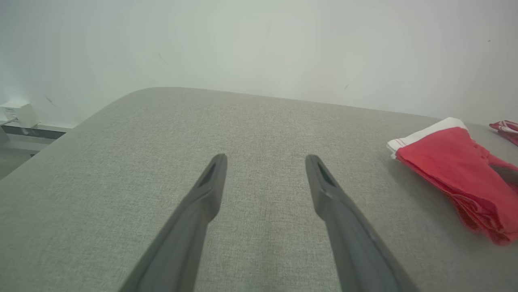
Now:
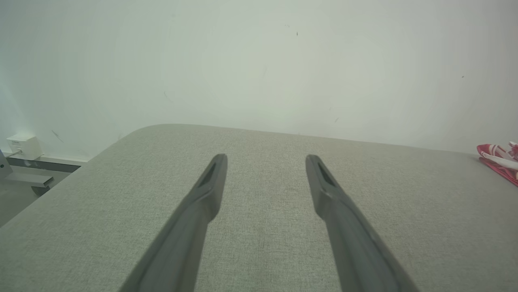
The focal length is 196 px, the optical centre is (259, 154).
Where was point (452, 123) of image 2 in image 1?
[472, 93]
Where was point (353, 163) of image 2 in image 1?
[365, 130]
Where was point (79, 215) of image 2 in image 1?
[63, 179]
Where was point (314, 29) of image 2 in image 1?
out of view
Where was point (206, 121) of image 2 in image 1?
[206, 86]
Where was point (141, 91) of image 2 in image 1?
[134, 51]
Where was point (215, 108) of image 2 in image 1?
[215, 71]
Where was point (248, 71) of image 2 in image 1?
[251, 28]
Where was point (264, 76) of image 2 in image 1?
[269, 34]
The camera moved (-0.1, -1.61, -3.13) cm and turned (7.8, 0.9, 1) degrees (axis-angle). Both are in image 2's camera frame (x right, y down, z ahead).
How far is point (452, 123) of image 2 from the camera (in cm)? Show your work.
In image 1: (472, 93)
Lens distortion: too large to triangulate
Estimated depth ≈ 68.4 cm
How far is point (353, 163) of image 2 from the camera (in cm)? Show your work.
In image 1: (365, 130)
Lens distortion: small
With the camera's turn undone = (365, 130) rotated by (-7.8, -0.9, -1) degrees = (360, 155)
Shift in y = 155 − 163 = -8 px, too small to triangulate
Estimated depth ≈ 38.5 cm
